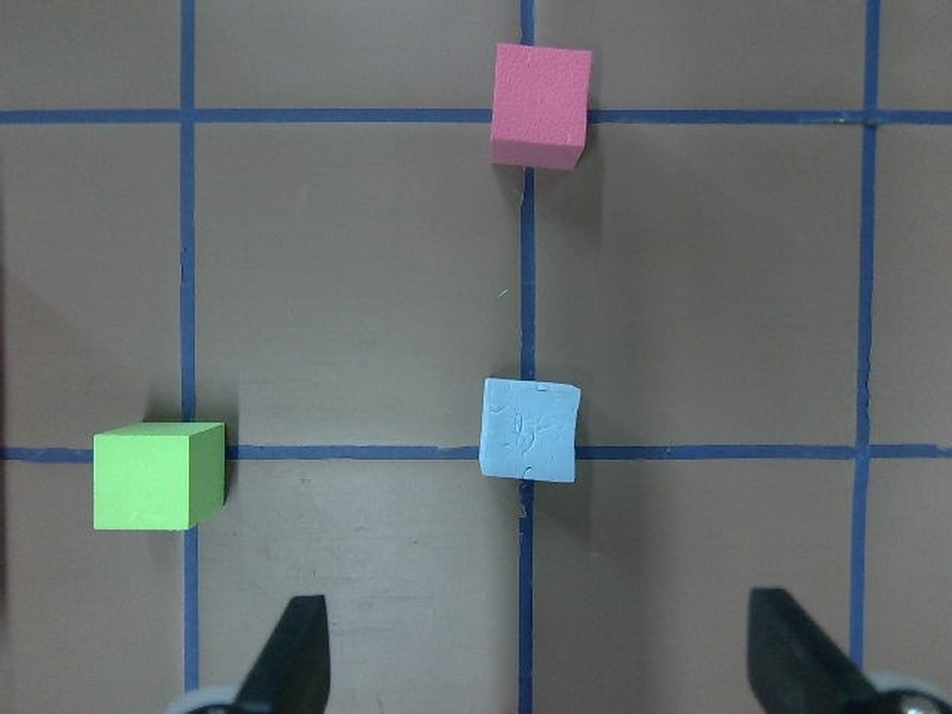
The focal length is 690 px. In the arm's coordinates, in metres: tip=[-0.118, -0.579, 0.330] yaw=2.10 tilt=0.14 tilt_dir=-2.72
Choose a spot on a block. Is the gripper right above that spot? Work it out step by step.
Block: pixel (540, 92)
Where the gripper would land: (497, 462)
Error right in the picture ≈ 0.030 m
Error up in the picture ≈ 0.229 m
Picture right, in the arm's axes = (cos(yaw), sin(yaw)) = (cos(2.10), sin(2.10)) = (-0.505, 0.863)
Picture up, in the arm's axes = (-sin(yaw), cos(yaw)) = (-0.863, -0.505)
Move = error right × picture right + error up × picture up = 0.030 × (-0.505, 0.863) + 0.229 × (-0.863, -0.505) = (-0.213, -0.090) m
Goal = tip + move = (-0.118, -0.579) + (-0.213, -0.090) = (-0.331, -0.669) m
Length of the move = √((-0.213)² + (-0.090)²) = 0.231 m
Lined up (within 0.02 m)? 0.231 ≥ 0.02, so no
